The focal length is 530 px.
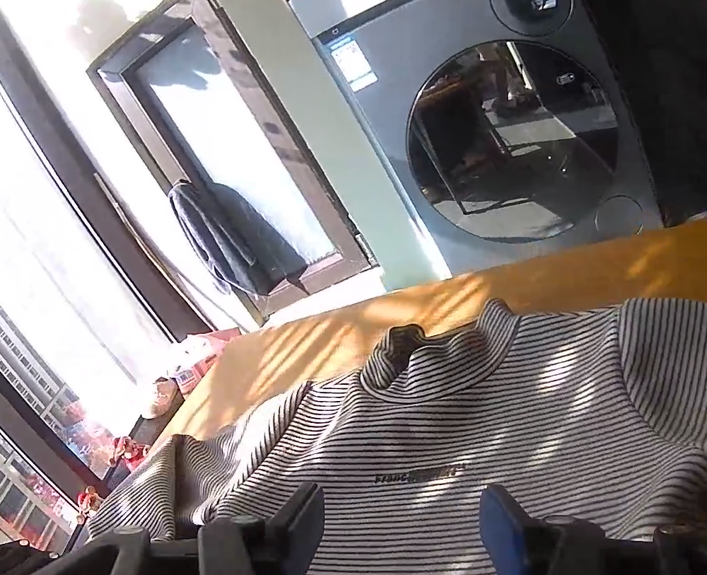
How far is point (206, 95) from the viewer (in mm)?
1375

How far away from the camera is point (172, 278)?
1.616 metres

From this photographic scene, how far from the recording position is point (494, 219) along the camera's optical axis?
1328mm

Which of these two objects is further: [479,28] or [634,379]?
[479,28]

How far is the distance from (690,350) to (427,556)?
16.7 cm

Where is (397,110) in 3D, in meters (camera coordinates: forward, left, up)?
(1.229, -0.099, 0.431)

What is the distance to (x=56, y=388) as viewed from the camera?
48.11 inches

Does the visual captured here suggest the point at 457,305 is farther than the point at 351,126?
No

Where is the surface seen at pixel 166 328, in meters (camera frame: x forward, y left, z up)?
(1.636, 0.607, -0.117)

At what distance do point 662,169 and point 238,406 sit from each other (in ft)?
4.013

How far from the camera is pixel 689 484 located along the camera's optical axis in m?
0.161

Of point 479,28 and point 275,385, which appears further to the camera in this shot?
point 479,28

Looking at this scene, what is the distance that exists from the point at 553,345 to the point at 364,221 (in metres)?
1.180

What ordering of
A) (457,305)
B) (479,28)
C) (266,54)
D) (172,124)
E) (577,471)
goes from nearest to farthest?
1. (577,471)
2. (457,305)
3. (479,28)
4. (266,54)
5. (172,124)

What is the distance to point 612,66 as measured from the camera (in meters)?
1.085

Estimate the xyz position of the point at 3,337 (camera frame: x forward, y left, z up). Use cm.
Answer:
(113.0, 89.7, -8.8)

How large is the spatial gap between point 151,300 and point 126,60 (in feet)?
2.467

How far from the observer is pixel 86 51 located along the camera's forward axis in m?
1.303

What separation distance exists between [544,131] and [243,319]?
1034mm

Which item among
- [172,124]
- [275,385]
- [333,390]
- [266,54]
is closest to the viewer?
[333,390]

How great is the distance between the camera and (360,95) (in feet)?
4.014

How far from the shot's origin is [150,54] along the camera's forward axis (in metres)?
1.325

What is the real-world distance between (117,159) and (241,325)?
65.8cm
